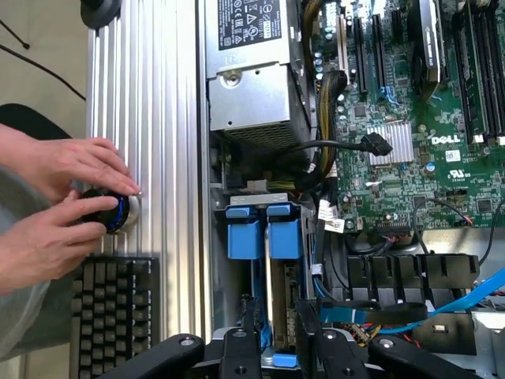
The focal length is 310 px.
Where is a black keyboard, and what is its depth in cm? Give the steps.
Position in the image: (116, 290)
Endpoints: (72, 317), (158, 317)
Size in pixels = 158 - 72 = 86 px
Physical size ≈ 12.0 cm
Distance from the camera = focal length * physical size / size in pixels = 310 * 12.0 / 86 = 43.3 cm
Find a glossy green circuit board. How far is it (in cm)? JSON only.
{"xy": [377, 195], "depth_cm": 33.9}
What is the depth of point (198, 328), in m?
0.404
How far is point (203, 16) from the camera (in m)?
0.249
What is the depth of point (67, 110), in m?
1.589
